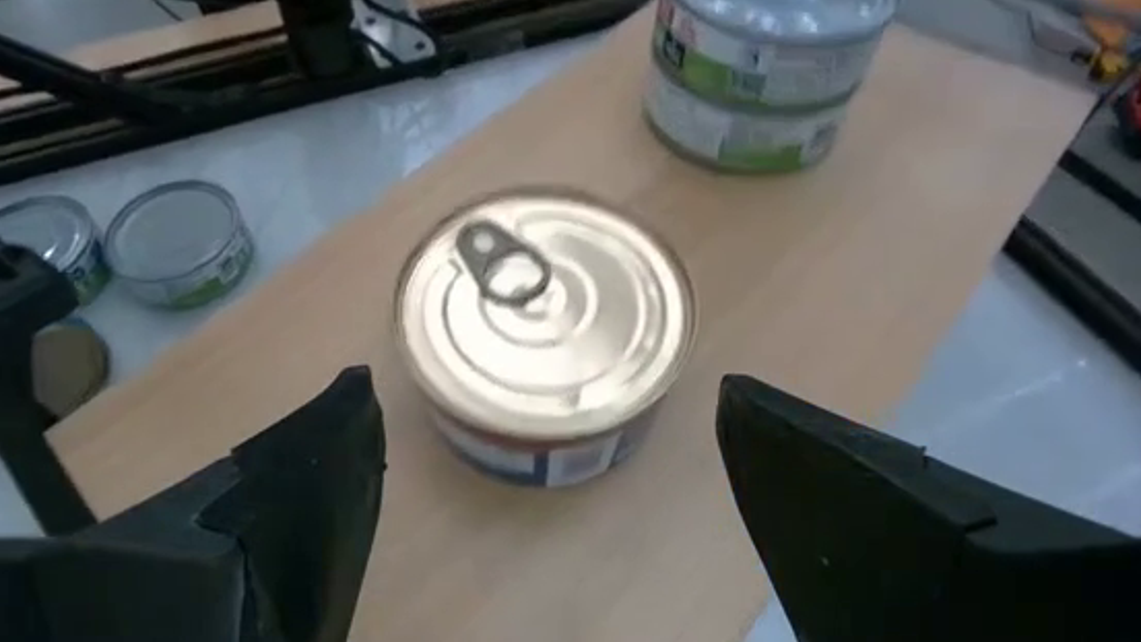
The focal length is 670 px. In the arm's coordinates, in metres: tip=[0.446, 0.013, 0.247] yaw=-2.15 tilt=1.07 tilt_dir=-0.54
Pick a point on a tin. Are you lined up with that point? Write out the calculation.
Tin: pixel (543, 298)
Going straight down, the gripper lands at: (562, 580)
Error right in the image ~ -0.002 m
Error up in the image ~ 0.063 m
Image right, in the arm's axes = (cos(yaw), sin(yaw)) = (cos(-2.15), sin(-2.15)) = (-0.547, -0.837)
Image up, in the arm's axes = (-sin(yaw), cos(yaw)) = (0.837, -0.547)
Move = error right * image right + error up * image up = -0.002 * (-0.547, -0.837) + 0.063 * (0.837, -0.547) = (0.054, -0.033) m
Target = tip + move = (0.446, 0.013) + (0.054, -0.033) = (0.500, -0.020) m
Length of the move = sqrt(0.054**2 + (-0.033)**2) = 0.063 m
Lined up (within 0.02 m)? 0.063 >= 0.02, so no
